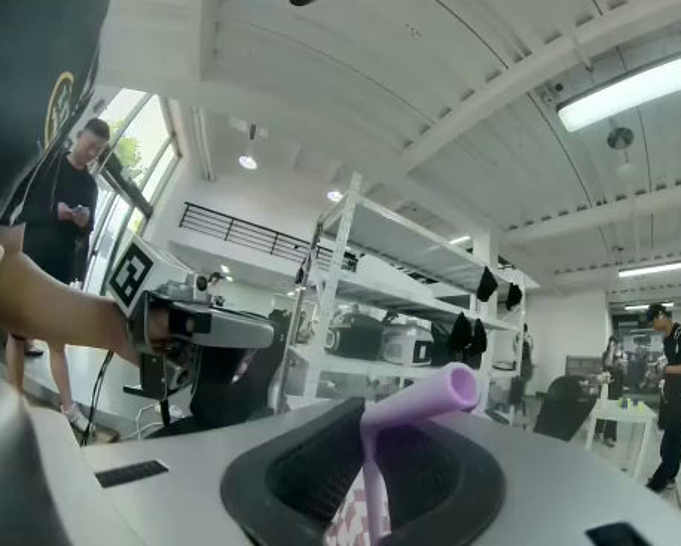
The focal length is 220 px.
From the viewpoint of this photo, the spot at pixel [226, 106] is 5.5 ft away.
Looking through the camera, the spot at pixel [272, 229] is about 20.7 ft away.
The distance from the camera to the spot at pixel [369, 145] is 6.3 ft.
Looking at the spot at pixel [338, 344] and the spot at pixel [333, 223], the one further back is the spot at pixel [333, 223].
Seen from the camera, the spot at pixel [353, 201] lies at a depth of 3.7 ft.
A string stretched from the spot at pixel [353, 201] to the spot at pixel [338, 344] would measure 2.4 ft.
